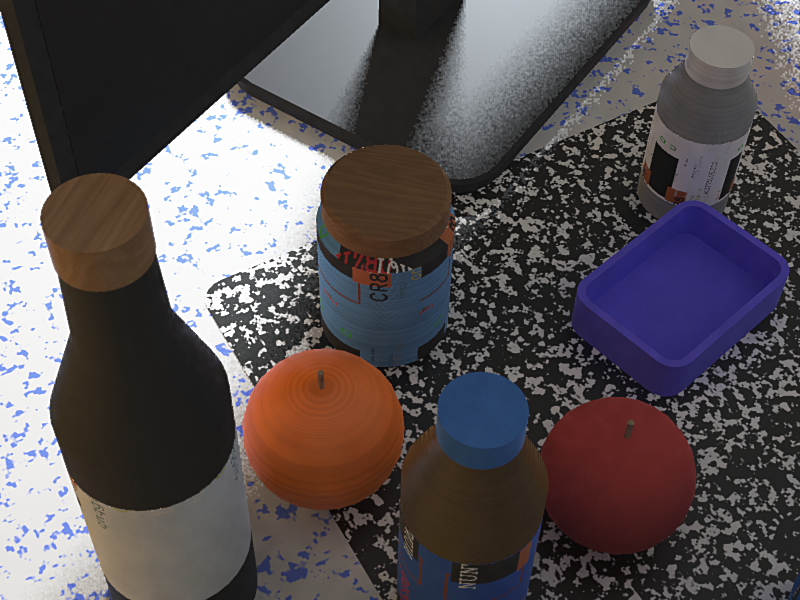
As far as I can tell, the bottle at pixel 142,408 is 411 mm from the camera.
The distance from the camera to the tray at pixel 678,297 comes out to 645 mm.
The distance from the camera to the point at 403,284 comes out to 566 mm.
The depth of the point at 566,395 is 612 mm.
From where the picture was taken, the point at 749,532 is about 570 mm away.
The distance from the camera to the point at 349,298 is 579 mm.
